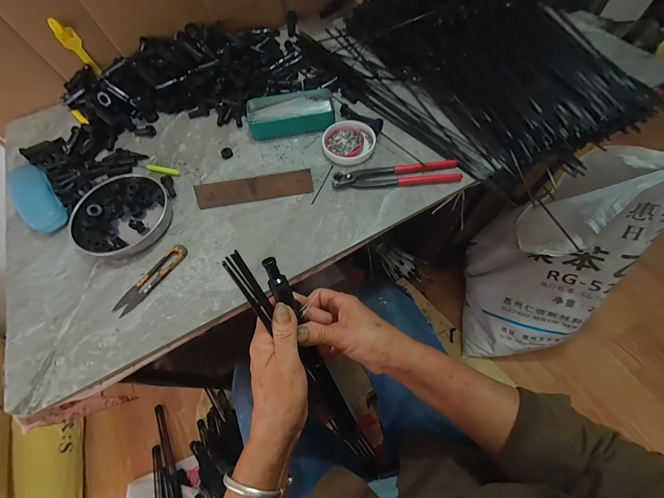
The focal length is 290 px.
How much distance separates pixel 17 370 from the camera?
355 millimetres

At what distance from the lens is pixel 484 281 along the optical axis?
0.98 meters

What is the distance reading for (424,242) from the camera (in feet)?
3.25

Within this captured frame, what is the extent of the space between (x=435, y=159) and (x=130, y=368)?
536 millimetres

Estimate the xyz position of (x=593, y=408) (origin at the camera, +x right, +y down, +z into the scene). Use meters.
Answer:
(0.928, 0.564, 1.015)

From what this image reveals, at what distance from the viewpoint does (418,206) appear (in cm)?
43.6

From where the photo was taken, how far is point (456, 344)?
3.557 ft

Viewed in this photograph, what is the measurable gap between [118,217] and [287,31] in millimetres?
583

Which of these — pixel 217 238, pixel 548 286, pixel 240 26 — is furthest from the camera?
pixel 548 286

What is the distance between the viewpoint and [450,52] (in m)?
0.53

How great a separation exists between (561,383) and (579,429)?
103.2 centimetres

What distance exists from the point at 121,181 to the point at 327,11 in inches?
25.66

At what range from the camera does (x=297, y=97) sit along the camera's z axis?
21.17 inches

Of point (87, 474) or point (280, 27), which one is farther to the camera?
point (87, 474)

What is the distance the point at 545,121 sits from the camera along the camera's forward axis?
43.7 centimetres

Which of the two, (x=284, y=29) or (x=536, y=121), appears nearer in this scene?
(x=536, y=121)

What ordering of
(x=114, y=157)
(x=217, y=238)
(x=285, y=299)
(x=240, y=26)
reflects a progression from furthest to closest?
(x=240, y=26) > (x=114, y=157) > (x=217, y=238) > (x=285, y=299)

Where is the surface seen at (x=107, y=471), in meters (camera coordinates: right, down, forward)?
(-0.759, 0.749, 0.967)

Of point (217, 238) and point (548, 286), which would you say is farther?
point (548, 286)

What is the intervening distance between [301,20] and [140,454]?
143.7 cm

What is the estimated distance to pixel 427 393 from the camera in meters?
0.30

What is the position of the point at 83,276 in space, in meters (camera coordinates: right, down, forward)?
(-0.359, 0.040, 0.415)

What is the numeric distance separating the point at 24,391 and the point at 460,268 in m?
1.18
